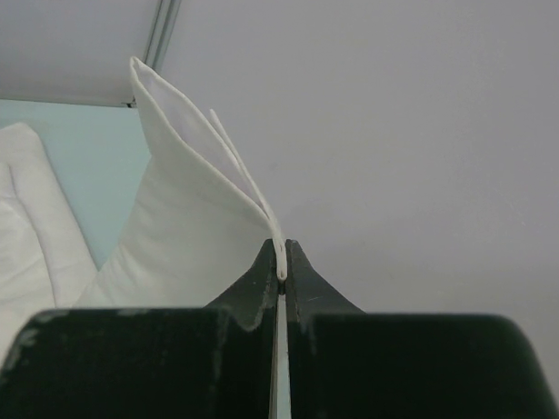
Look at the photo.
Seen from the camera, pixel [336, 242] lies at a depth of 47 cm.
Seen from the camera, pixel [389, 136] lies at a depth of 40 cm.
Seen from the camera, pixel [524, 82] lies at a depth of 30 cm.
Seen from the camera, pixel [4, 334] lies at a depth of 39 cm.
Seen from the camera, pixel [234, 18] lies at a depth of 58 cm.
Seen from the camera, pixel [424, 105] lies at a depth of 37 cm.
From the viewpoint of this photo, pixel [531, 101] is 30 cm away.
